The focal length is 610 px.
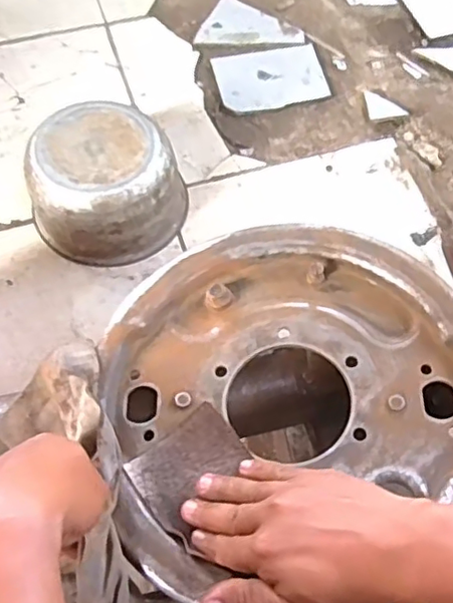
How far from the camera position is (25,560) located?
277 millimetres

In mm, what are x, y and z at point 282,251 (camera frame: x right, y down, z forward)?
(47, -39, 499)

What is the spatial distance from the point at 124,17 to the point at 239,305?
891 mm

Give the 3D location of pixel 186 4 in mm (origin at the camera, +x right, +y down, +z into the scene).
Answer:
(-69, -542, 1206)

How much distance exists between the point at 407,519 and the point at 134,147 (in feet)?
2.289

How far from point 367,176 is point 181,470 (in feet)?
2.354

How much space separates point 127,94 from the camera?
1109 mm

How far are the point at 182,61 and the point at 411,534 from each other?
1007 mm

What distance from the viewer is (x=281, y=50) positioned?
1147 millimetres

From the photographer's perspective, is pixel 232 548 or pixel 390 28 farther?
pixel 390 28

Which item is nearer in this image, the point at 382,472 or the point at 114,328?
the point at 382,472

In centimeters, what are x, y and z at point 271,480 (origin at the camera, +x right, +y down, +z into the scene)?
(3.0, 11.8, 38.8)

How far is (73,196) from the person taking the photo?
856 millimetres

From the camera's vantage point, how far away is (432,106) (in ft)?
3.577

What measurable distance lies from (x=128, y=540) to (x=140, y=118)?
65.9 centimetres

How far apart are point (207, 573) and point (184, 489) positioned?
0.208 ft

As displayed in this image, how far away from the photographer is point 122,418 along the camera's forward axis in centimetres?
45.6

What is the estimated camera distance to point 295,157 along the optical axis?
1040 millimetres

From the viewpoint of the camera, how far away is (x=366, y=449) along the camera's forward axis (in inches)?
16.43

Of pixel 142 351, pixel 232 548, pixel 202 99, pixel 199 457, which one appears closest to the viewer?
pixel 232 548

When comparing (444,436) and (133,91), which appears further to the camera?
(133,91)

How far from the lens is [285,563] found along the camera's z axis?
0.321m

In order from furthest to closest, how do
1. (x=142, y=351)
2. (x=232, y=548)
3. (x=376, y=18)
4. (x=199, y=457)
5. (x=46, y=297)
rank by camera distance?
(x=376, y=18)
(x=46, y=297)
(x=142, y=351)
(x=199, y=457)
(x=232, y=548)
